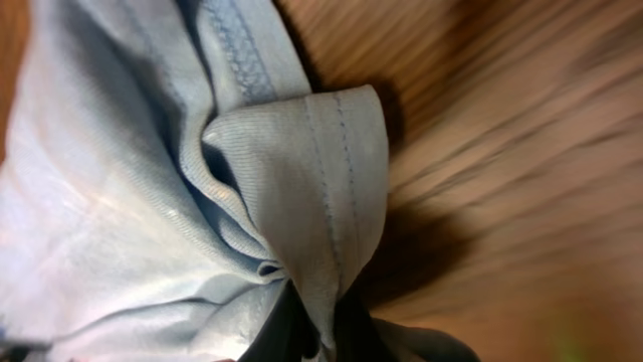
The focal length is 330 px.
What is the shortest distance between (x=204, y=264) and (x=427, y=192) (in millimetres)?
86

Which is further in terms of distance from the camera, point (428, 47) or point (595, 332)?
point (595, 332)

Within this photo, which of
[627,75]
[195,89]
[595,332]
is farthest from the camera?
[595,332]

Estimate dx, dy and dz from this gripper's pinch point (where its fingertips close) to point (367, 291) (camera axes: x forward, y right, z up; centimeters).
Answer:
(4.0, 2.0, -1.1)

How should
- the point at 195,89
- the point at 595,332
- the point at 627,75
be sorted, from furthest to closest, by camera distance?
the point at 595,332 → the point at 195,89 → the point at 627,75

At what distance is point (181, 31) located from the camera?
0.08m

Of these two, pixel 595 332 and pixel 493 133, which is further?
pixel 595 332

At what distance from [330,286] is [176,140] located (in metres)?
0.06

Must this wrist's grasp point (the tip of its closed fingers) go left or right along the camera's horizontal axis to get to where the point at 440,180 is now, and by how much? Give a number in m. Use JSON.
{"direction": "right", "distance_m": 0.034}

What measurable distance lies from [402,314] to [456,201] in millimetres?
67

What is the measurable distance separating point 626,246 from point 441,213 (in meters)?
0.05

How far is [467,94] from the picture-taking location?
75 millimetres

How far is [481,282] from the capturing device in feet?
0.37

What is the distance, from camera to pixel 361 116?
0.256 feet

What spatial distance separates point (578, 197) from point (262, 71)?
0.09 metres

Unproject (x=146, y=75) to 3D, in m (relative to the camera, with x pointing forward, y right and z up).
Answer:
(0.090, -0.048, 0.029)

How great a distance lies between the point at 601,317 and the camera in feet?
0.35

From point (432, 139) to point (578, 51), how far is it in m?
0.03

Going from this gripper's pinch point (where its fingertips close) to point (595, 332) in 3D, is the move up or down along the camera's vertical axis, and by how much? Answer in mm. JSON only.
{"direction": "down", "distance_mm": 18}

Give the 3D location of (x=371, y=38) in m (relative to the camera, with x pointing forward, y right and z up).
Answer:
(0.073, 0.012, 0.032)

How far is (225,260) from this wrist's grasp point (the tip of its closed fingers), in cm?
4.0

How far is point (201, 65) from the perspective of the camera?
0.08 m

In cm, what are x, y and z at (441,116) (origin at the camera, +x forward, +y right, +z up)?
(8.0, 3.0, 1.6)

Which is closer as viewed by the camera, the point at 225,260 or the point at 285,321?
the point at 285,321

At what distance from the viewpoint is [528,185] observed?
0.08 meters

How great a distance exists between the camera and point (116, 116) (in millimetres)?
98

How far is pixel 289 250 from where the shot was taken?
0.09m
